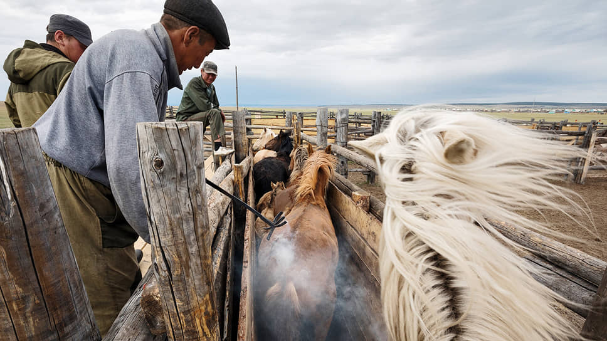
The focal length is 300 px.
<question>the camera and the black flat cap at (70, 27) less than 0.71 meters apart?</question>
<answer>no</answer>
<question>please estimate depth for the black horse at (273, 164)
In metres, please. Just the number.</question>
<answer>3.34</answer>
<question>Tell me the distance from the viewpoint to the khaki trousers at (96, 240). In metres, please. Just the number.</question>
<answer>1.27</answer>
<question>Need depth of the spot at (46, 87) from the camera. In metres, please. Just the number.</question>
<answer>1.56</answer>
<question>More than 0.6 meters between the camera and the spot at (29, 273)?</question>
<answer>yes</answer>
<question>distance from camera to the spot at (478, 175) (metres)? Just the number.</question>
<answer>0.86</answer>
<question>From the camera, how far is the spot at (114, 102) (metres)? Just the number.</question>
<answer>0.99</answer>
